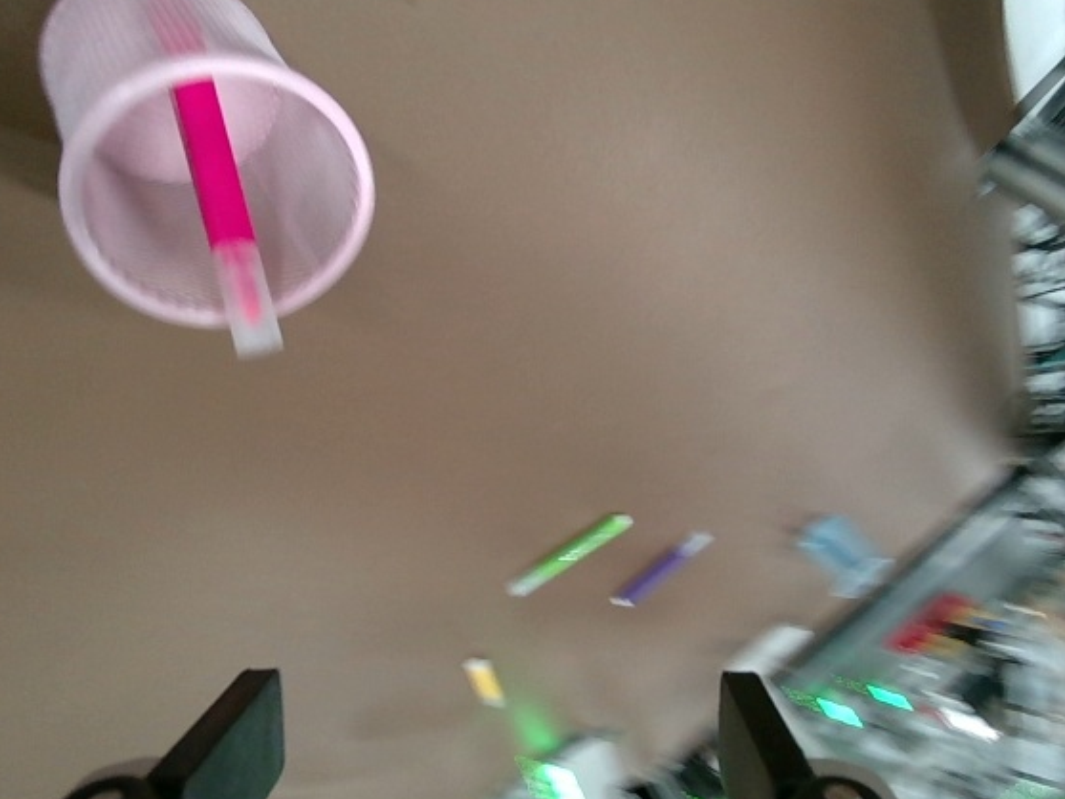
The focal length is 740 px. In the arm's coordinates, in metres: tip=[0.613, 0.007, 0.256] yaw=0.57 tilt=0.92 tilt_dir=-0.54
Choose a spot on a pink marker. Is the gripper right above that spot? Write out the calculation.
Pink marker: at (197, 107)
Where the gripper would land: (273, 270)
Gap right in the picture: about -0.002 m
Gap up in the picture: about 0.042 m
Picture right, in the arm's axes = (cos(yaw), sin(yaw)) = (cos(0.57), sin(0.57)) = (0.842, 0.540)
Picture up, in the arm's axes = (-sin(yaw), cos(yaw)) = (-0.540, 0.842)
Move = gap right * picture right + gap up * picture up = -0.002 * (0.842, 0.540) + 0.042 * (-0.540, 0.842) = (-0.024, 0.034) m
Goal = tip + move = (0.613, 0.007) + (-0.024, 0.034) = (0.589, 0.041) m
Length of the move = sqrt((-0.024)^2 + 0.034^2) = 0.042 m
Lined up (within 0.02 m)? 0.042 >= 0.02, so no
